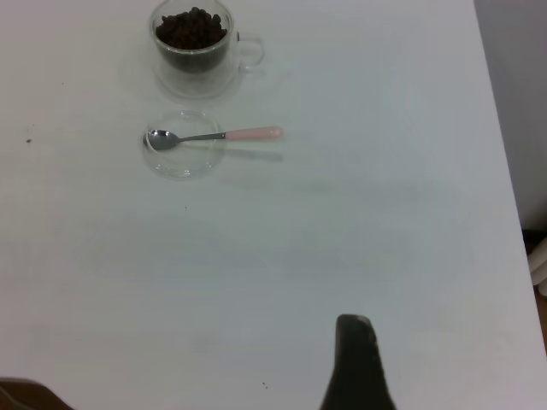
Where along the depth axis is the point at (106,198), counting from the camera?
The depth is 20.2 in.
So is the point at (319,383) further from the camera than 30 in, would you say?
No
If I'm looking through this camera, how far away is the point at (179,393)?
Somewhere near 16.9 in.
In the actual world, the point at (503,118) is how far from the point at (106,198)?
I'd say 30.4 in.
Between the point at (485,260) and the point at (448,115), which is at greater depth?
The point at (448,115) is deeper.
Let me know the depth of the point at (449,111).
Looks like 23.0 in.
How much distance separates the camera from the point at (503,118)?
That's 38.4 in.
